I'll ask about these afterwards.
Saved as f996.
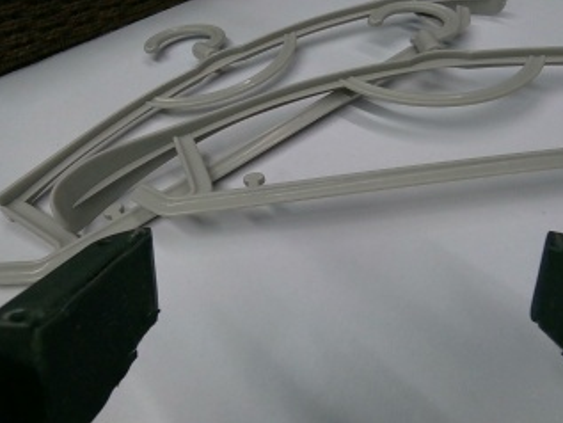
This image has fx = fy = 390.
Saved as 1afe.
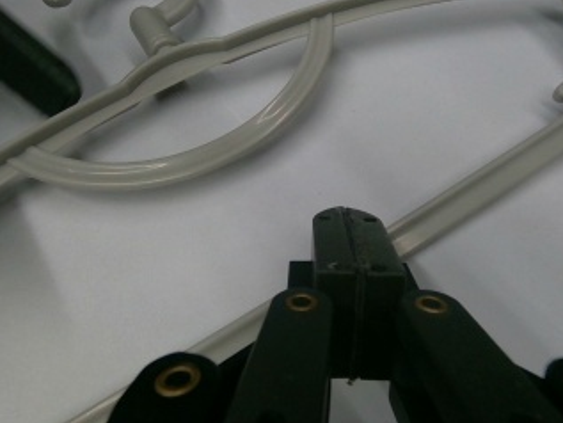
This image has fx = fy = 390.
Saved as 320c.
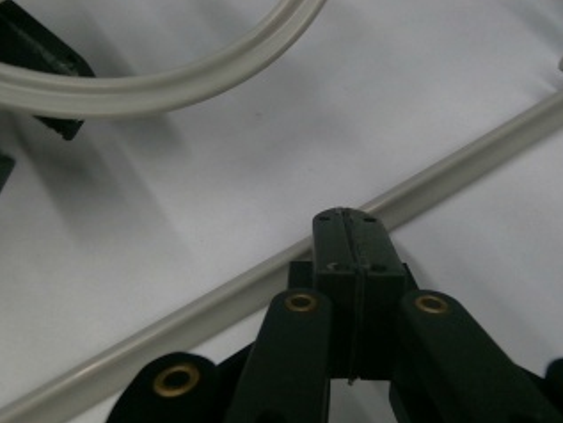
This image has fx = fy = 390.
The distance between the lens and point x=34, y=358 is 108mm.
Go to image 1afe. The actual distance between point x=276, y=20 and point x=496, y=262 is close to 120mm.
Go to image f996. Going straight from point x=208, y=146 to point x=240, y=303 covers 109mm.
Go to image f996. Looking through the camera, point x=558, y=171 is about 184mm away.
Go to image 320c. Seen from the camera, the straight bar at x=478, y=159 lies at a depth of 127mm.
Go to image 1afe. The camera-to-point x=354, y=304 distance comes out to 71mm.
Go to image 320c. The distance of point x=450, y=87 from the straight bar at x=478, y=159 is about 34mm.
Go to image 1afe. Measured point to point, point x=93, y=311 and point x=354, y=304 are 84mm apart.
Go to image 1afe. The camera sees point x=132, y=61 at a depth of 166mm.
